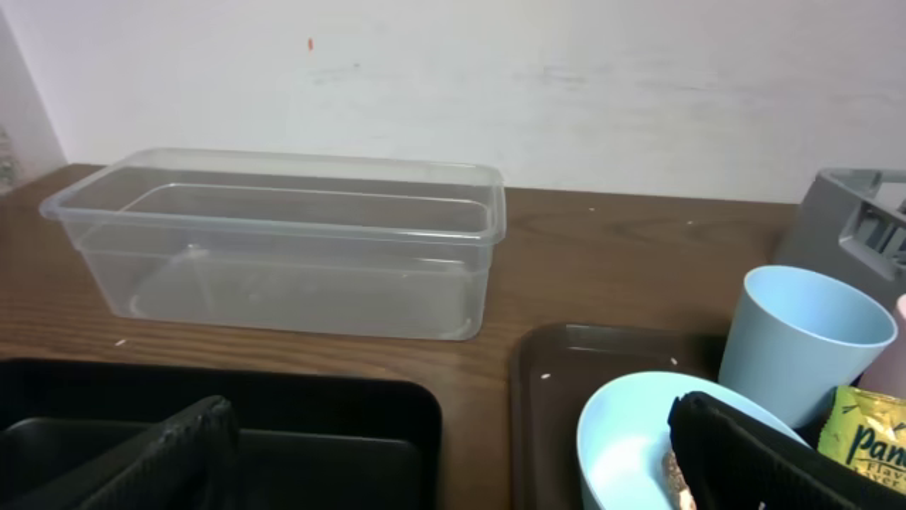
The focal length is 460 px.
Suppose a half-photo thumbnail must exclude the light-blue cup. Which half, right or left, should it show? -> Left
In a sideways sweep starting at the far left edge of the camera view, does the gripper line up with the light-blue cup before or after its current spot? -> After
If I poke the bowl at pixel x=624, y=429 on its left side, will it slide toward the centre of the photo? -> No
